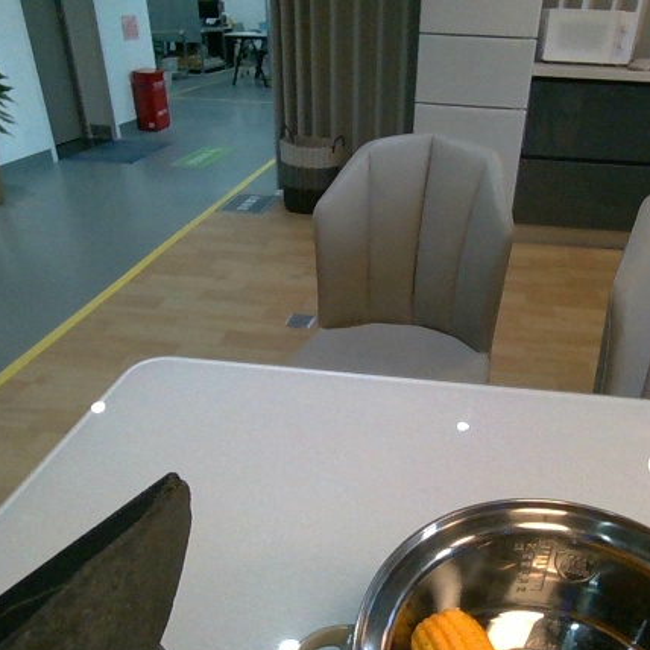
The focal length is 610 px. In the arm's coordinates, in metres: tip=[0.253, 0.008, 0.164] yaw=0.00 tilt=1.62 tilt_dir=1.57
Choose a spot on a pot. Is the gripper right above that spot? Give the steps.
Pot: at (398, 608)
Spot straight below the gripper: below the image
Error right in the image ≈ 0.008 m
Error up in the image ≈ 0.163 m
Image right, in the arm's axes = (cos(yaw), sin(yaw)) = (cos(0.00), sin(0.00)) = (1.000, 0.000)
Image up, in the arm's axes = (-sin(yaw), cos(yaw)) = (0.000, 1.000)
Move = error right · image right + error up · image up = 0.008 · (1.000, 0.000) + 0.163 · (0.000, 1.000) = (0.008, 0.163) m
New position = tip + move = (0.253, 0.008) + (0.008, 0.163) = (0.261, 0.171) m
Length of the move = √(0.008² + 0.163²) = 0.163 m
Lined up (within 0.02 m)? 0.163 ≥ 0.02, so no
